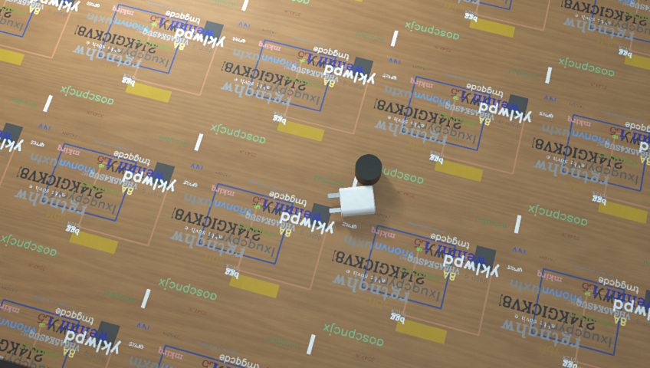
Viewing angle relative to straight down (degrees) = 17
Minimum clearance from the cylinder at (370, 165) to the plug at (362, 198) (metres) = 0.005
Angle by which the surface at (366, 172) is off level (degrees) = 0
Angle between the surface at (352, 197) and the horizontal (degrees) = 0
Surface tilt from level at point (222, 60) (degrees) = 0
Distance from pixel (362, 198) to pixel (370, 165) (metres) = 0.048
